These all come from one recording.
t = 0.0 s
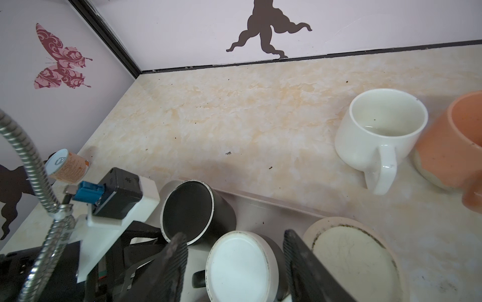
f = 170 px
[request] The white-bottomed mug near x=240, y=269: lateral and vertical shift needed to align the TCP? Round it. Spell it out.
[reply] Right: one centimetre and down: nine centimetres
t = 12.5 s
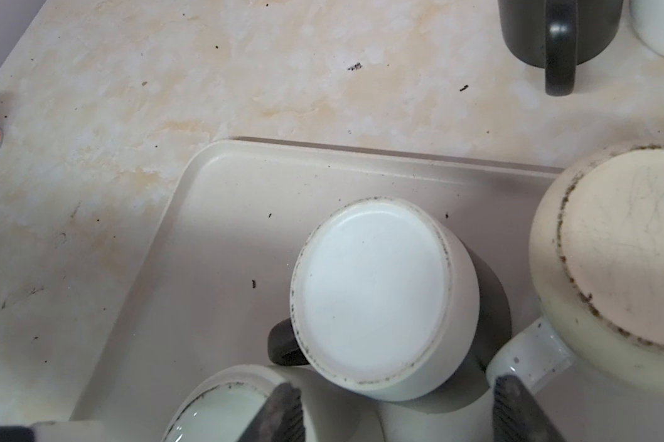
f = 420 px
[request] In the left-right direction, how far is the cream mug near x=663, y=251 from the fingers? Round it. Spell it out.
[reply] Right: nine centimetres
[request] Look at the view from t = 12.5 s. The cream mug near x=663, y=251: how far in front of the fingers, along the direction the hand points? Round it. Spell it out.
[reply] Five centimetres
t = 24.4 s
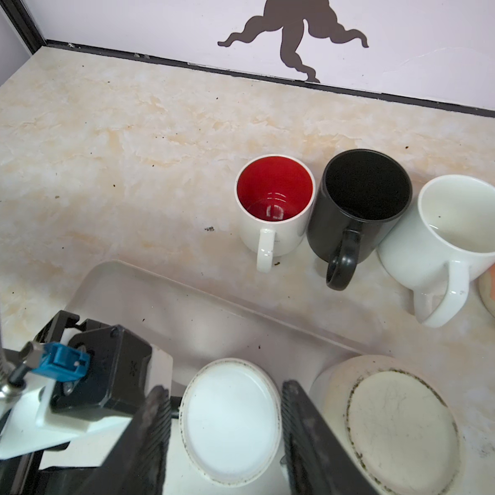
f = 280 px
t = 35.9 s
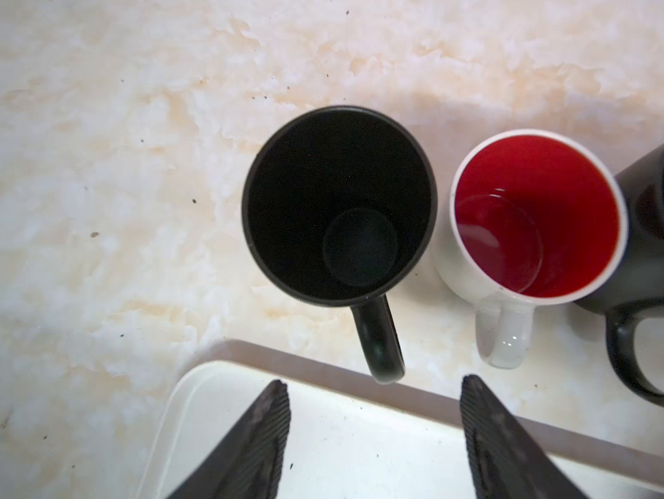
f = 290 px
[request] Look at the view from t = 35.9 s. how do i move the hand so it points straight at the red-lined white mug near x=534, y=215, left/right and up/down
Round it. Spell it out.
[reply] Right: twelve centimetres and up: zero centimetres
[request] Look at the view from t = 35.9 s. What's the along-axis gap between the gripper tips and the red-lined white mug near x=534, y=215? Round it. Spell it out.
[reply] Thirteen centimetres
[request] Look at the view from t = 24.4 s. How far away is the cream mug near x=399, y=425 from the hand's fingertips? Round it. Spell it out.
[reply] Sixteen centimetres
